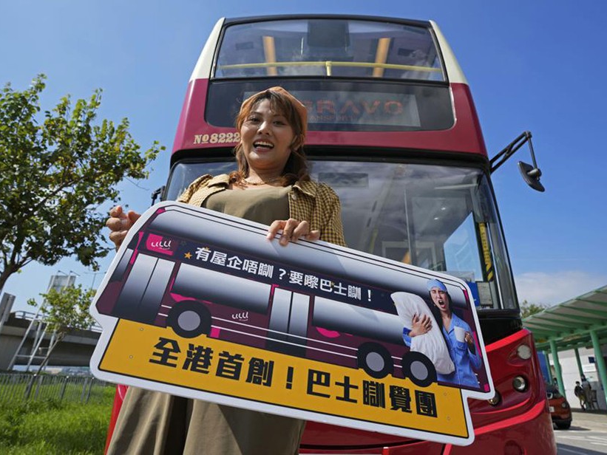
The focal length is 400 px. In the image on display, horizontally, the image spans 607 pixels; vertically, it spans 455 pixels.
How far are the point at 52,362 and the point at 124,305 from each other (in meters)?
41.2

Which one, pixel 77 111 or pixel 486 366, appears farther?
pixel 77 111

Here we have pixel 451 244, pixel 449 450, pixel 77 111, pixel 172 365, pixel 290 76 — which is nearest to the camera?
pixel 172 365

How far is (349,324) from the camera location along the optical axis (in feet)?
4.11

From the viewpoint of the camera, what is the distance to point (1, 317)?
25.6 ft

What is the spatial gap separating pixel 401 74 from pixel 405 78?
0.53 ft

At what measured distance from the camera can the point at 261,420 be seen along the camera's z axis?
1044 mm

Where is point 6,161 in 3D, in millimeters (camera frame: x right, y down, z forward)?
(-4262, -950, 5810)

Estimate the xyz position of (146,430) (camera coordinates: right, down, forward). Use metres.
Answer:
(-0.42, 0.55, 1.08)

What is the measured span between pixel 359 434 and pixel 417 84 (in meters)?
2.85

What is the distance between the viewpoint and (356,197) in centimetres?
297

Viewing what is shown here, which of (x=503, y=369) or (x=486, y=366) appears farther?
(x=503, y=369)

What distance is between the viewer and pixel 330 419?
1.05 meters

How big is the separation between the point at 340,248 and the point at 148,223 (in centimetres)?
62

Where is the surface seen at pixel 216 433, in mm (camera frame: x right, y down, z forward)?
(-222, 531, 1027)

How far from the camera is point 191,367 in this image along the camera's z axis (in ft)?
3.40

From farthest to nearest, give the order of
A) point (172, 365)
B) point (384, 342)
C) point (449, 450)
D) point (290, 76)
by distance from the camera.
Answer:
1. point (290, 76)
2. point (449, 450)
3. point (384, 342)
4. point (172, 365)

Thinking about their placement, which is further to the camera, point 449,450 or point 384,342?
point 449,450

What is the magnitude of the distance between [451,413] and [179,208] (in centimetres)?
105

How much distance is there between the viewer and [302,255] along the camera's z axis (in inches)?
51.1

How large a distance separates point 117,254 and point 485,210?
100 inches

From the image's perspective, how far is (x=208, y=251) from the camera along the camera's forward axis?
1253 millimetres

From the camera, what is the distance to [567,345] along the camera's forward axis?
790 inches
